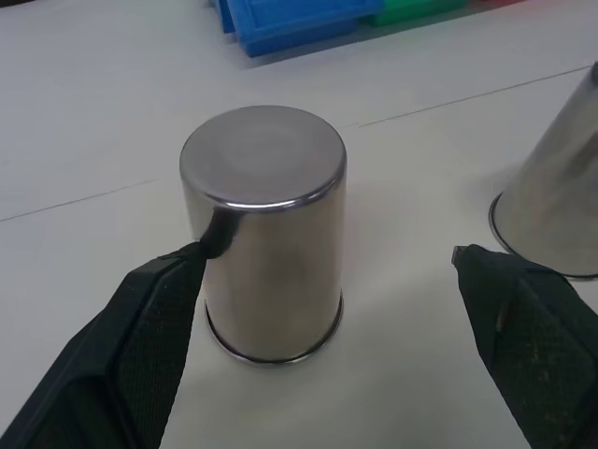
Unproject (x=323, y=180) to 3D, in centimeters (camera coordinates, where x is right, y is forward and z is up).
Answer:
(0.7, 10.5, 1.3)

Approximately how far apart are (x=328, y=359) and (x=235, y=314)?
0.144 ft

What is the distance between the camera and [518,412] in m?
0.07

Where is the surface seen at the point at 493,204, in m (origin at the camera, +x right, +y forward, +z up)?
(0.104, 0.196, 0.012)

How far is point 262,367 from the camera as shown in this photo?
0.15 meters

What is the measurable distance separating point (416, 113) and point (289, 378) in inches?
7.53

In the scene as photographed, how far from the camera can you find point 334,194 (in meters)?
0.11

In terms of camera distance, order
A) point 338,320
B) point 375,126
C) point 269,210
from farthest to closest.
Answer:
point 375,126 → point 338,320 → point 269,210

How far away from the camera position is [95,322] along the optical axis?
0.06 metres

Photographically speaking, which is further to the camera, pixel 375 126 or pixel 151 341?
pixel 375 126

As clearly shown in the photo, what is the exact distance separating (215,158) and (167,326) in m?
0.06

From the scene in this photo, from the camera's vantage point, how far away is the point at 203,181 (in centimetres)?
10.5

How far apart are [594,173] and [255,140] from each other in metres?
0.12

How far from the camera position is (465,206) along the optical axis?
7.71 inches

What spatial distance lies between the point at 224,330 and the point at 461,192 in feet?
0.47

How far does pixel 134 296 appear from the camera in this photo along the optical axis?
6.8 centimetres

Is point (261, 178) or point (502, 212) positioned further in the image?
point (502, 212)

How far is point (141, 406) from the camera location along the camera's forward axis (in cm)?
6.3

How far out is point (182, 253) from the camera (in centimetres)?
9.5

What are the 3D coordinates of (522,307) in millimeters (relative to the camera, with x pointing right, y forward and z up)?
(42, 69, -15)

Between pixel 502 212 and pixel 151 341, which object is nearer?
pixel 151 341

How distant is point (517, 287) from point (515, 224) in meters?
0.12

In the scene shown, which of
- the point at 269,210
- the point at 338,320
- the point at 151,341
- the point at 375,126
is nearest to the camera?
the point at 151,341
